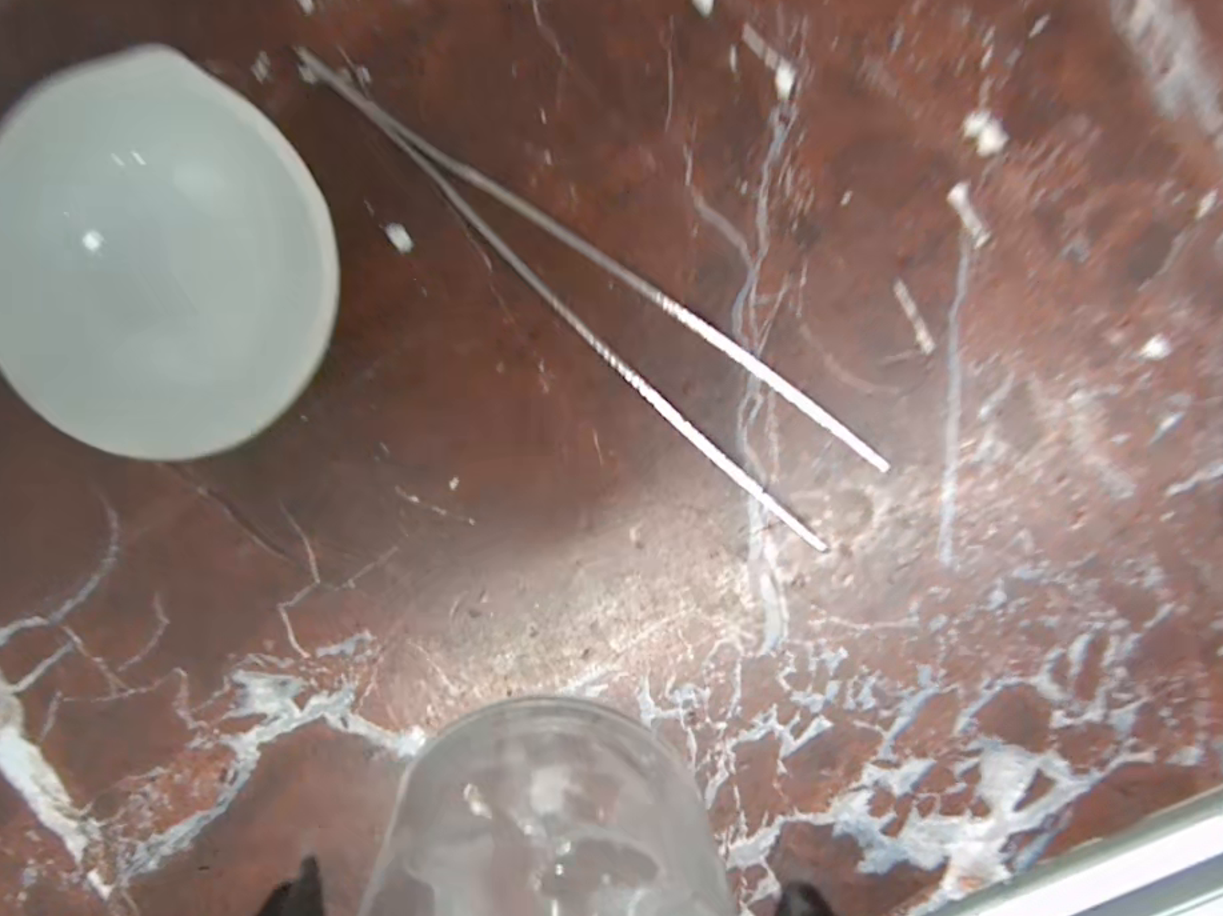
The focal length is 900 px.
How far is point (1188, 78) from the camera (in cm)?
17.6
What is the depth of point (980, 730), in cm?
20.0
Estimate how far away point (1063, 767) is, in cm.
20.1
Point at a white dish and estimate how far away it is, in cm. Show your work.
Position in the image: (150, 260)
Edges: (16, 390), (276, 130)
Size in the image = sqrt((276 - 16)**2 + (390 - 130)**2) = 368 px
True size ~ 6.5 cm
Distance = focal length * true size / size in the image = 900 * 6.5 / 368 = 15.9 cm
